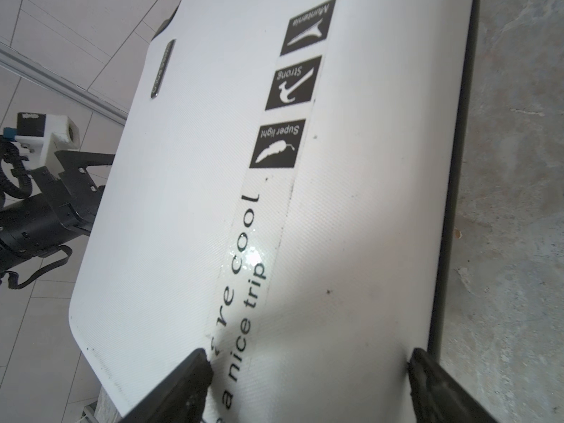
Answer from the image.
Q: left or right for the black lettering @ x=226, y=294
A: left
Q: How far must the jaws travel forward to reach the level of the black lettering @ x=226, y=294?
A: 15 millimetres
